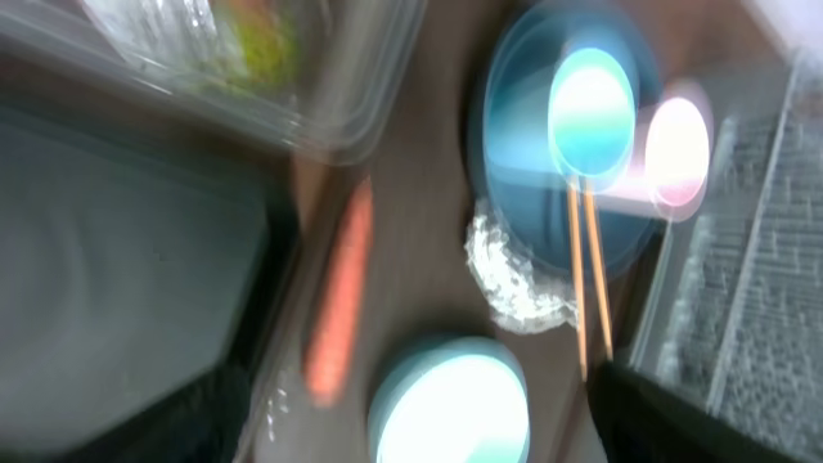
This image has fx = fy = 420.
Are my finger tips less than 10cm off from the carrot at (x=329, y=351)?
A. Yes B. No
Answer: B. No
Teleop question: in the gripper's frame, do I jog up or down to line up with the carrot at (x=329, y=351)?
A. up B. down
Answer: B. down
